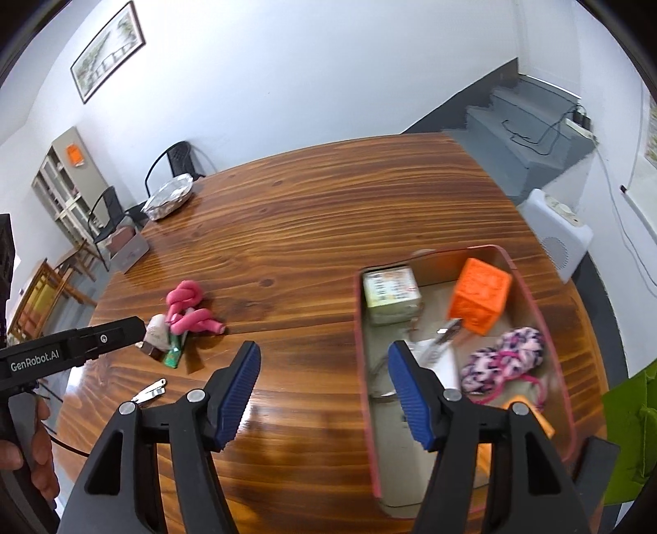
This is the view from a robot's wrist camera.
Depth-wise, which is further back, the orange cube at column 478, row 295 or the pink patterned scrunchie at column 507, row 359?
the orange cube
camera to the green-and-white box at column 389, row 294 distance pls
It's about 24.4 cm away.
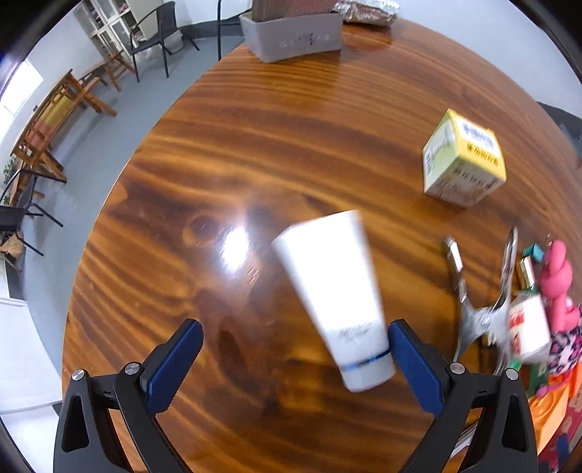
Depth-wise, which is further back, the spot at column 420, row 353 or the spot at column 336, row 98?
the spot at column 336, row 98
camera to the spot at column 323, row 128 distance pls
It's about 15.6 cm away.
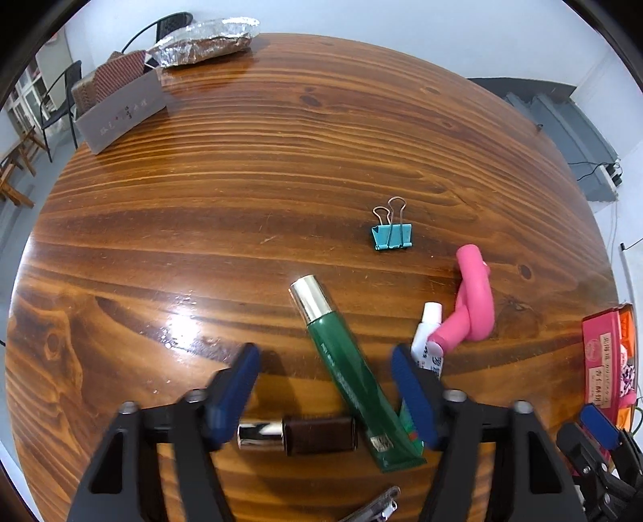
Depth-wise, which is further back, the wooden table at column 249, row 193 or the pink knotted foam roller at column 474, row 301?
the wooden table
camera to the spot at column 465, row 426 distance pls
It's about 5.8 cm away.
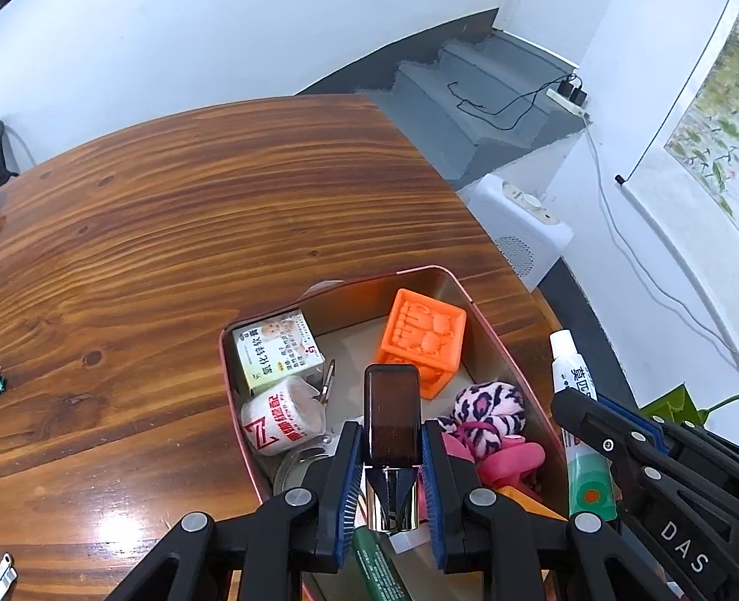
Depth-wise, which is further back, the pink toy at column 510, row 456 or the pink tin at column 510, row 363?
the pink tin
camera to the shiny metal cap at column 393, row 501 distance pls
It's about 10.0 cm away.
